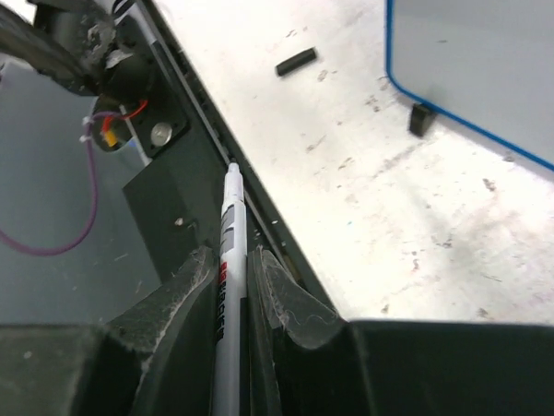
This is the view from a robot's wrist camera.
Tell me: the pen at 231,201 or the spot at pixel 138,124, which is nearer the camera? Answer in a sentence.
The nearer one is the pen at 231,201.
Tell me: the spot at pixel 143,90 or the spot at pixel 540,296, which is nearer the camera? Answer in a sentence.
The nearer one is the spot at pixel 540,296.
Tell me: the spot at pixel 64,321 or the spot at pixel 217,211, which is nearer the camera? Answer in a sentence.
The nearer one is the spot at pixel 217,211.
Tell me: the spot at pixel 117,324 or the spot at pixel 443,316, which is nearer the camera? Answer in a sentence.
The nearer one is the spot at pixel 117,324.
What's the straight distance from the spot at pixel 64,321 over to the pen at 231,201? Tell me briefly.
About 0.456 m, straight-line.
